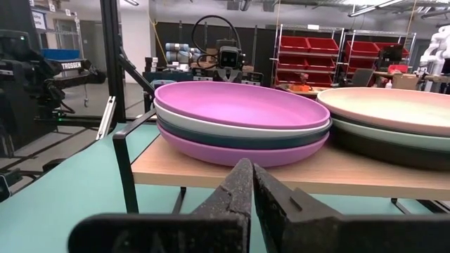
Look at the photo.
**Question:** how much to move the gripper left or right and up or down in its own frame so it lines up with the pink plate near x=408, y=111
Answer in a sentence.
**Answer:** The in-plane displacement from the gripper axis to the pink plate near x=408, y=111 amounts to 24.0 cm right and 3.2 cm down.

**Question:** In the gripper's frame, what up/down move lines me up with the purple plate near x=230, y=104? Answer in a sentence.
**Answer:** For the arm to point straight at the purple plate near x=230, y=104, its up/down shift in gripper coordinates is 2.5 cm down.

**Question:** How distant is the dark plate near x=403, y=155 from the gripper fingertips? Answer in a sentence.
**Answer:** From the end effector fingertips to the dark plate near x=403, y=155 it is 18.5 cm.

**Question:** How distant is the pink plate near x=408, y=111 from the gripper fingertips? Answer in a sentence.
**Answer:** From the end effector fingertips to the pink plate near x=408, y=111 it is 31.4 cm.

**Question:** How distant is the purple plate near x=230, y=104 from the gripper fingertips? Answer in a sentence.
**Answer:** From the end effector fingertips to the purple plate near x=230, y=104 it is 21.3 cm.

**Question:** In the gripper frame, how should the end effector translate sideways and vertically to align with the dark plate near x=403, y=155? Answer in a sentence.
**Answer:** To center the dark plate near x=403, y=155 on the tool axis, the gripper moves 15.5 cm right and 4.2 cm down.

